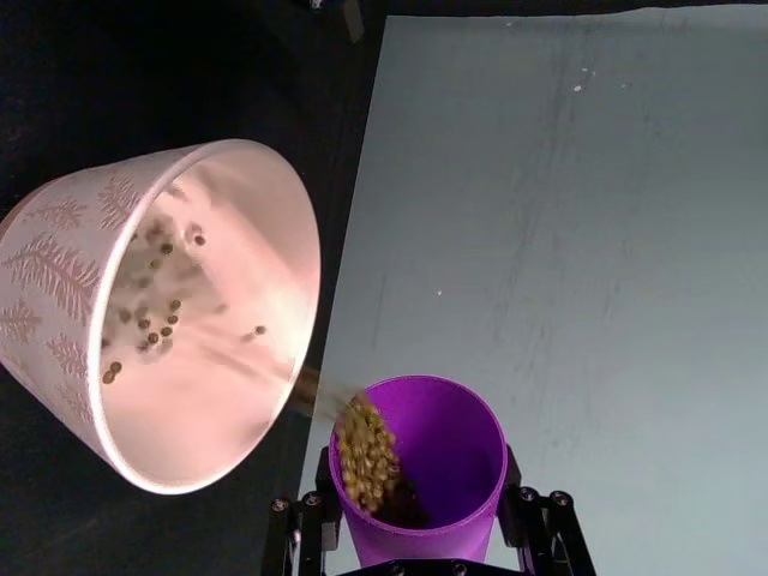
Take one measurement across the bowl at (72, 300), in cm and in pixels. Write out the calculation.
Actual size ≈ 11.1 cm
Opposite edges: (160, 151), (160, 493)
Size in pixels = 493 − 151 = 342 px
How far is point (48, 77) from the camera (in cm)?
17.2
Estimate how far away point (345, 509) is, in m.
0.14
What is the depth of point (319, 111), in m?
0.36
